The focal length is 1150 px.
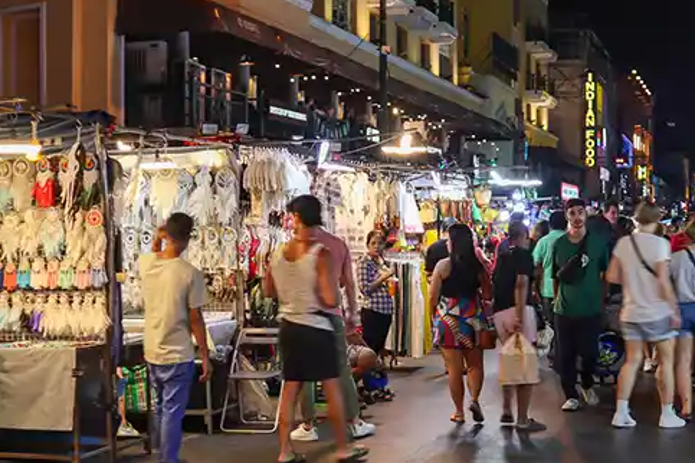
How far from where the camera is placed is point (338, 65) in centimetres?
2370

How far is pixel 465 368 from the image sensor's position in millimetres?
10808

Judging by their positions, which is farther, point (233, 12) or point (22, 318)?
point (233, 12)

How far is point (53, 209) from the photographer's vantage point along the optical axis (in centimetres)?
908

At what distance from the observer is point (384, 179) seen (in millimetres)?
16111

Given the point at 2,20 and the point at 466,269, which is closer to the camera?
the point at 466,269

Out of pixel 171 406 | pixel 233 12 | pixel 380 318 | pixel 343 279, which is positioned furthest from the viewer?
pixel 233 12

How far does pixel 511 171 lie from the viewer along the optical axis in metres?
33.5

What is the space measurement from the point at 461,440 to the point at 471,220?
33.7 ft

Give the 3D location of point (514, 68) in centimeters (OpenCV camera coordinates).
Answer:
(718, -700, 4987)

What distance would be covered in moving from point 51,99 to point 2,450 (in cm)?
1247

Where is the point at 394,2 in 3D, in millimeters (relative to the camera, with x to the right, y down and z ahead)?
(1372, -6610, 33559)

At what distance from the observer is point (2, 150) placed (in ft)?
29.6

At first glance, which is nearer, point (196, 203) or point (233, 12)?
point (196, 203)

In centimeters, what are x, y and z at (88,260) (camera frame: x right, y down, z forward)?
(-200, 23, 894)

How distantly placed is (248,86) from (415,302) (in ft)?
31.7

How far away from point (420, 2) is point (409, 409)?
2717 centimetres

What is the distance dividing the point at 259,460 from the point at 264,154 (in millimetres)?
3887

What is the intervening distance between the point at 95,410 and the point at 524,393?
3.79 metres

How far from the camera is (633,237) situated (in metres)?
10.1

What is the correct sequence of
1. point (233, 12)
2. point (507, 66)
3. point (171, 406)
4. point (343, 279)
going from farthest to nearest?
point (507, 66)
point (233, 12)
point (343, 279)
point (171, 406)

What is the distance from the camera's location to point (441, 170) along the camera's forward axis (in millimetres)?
18430

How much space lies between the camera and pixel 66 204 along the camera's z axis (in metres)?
9.04
